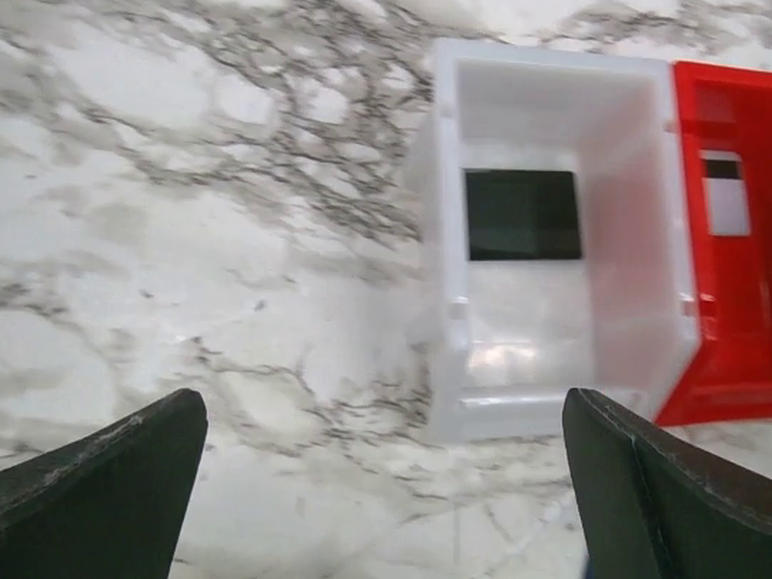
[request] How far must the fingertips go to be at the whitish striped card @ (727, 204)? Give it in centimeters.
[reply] Approximately 32.5 cm.
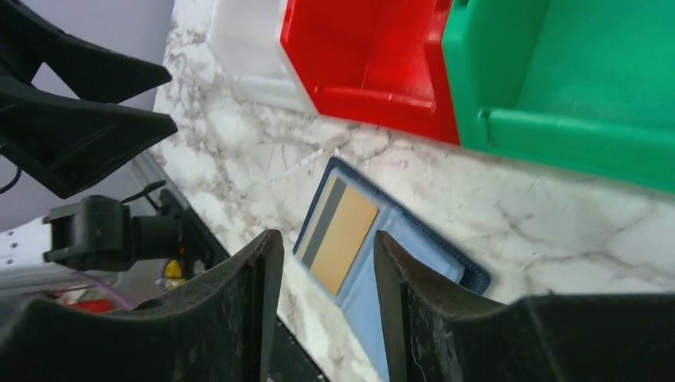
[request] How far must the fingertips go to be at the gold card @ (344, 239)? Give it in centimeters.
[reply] Approximately 12.5 cm.
